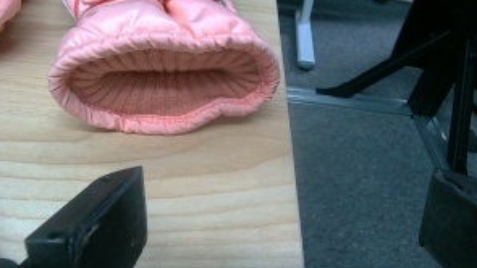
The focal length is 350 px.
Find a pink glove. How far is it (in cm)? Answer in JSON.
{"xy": [164, 65], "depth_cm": 14.7}
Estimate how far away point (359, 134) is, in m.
1.153
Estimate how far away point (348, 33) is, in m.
1.660
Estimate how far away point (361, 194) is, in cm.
97.6
